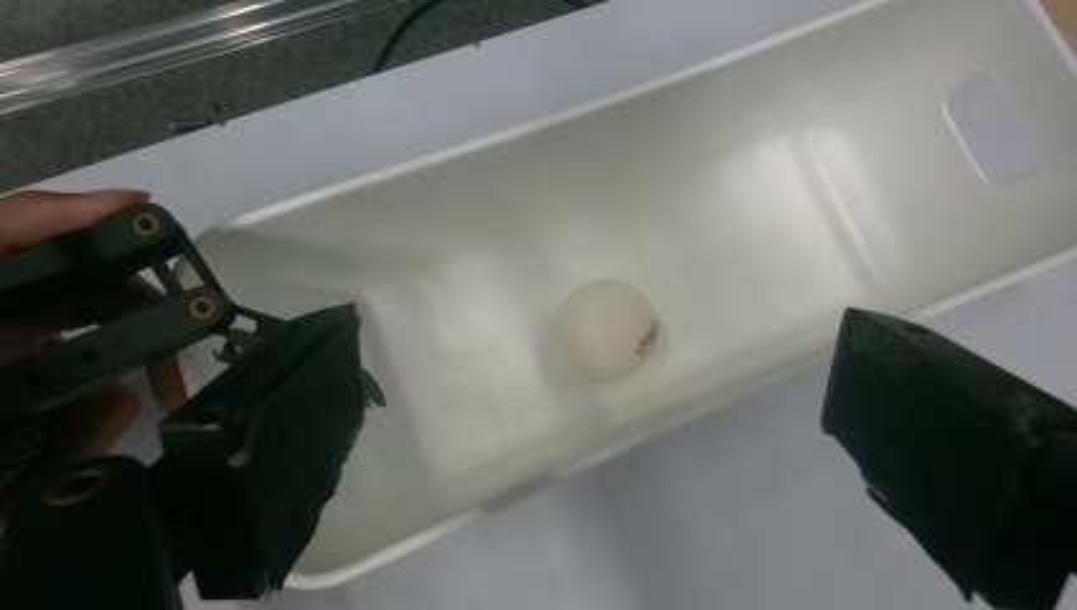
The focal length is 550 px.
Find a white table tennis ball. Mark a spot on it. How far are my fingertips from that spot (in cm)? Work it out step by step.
Where the fingertips would meet: pixel (581, 336), depth ≈ 11.2 cm
White table tennis ball: pixel (608, 321), depth ≈ 24.5 cm
Forward = object depth - fingertip depth = 24.5 - 11.2 = 13.3 cm
Right of the fingertips ≈ 2.2 cm
Down from the fingertips ≈ 0.1 cm
Total distance = √(forward² + right² + down²) = √(13.3² + 2.2² + 0.1²) = 13.5 cm
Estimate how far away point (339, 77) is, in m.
1.010
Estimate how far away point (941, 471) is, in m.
0.070
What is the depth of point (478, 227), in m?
0.221
